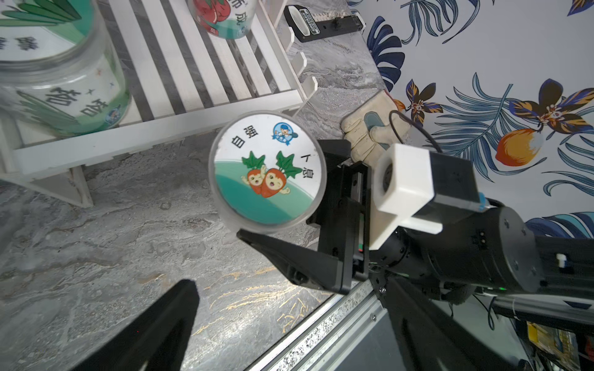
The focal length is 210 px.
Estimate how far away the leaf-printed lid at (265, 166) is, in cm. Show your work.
Physical size: about 8.4 cm
Opposite edges: (248, 114), (285, 227)
Size in the image = sqrt((285 - 248)^2 + (227 - 114)^2) = 119 px
Depth = focal length * physical size / size in the image = 210 * 8.4 / 119 = 14.8 cm
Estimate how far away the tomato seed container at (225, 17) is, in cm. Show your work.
Physical size: about 7.2 cm
Opposite edges: (195, 19), (252, 19)
Size in the image = 252 - 195 = 57 px
Depth = focal length * physical size / size in the image = 210 * 7.2 / 57 = 26.5 cm
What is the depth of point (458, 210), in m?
0.115
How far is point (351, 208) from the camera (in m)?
0.176
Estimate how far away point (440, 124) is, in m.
0.617
